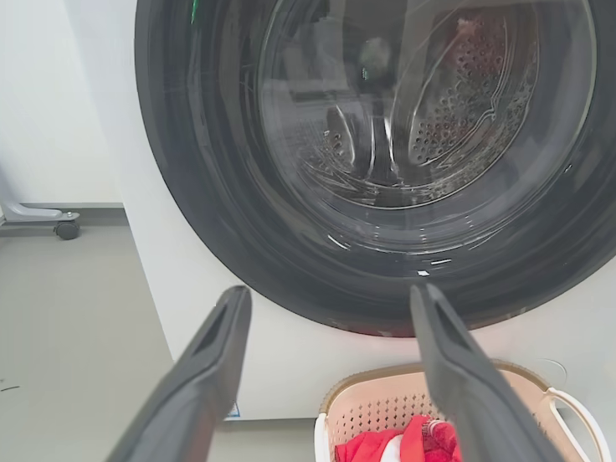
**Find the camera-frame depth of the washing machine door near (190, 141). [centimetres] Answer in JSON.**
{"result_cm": 35.2}

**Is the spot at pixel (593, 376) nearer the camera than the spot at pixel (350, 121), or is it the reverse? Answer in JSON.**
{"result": "spot at pixel (350, 121)"}

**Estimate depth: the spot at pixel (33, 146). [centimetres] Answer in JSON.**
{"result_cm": 103.1}

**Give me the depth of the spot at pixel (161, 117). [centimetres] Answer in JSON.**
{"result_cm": 33.9}

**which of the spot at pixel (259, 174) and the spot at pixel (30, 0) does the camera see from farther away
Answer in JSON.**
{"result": "spot at pixel (30, 0)"}

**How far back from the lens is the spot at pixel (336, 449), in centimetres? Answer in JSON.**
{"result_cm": 47.9}

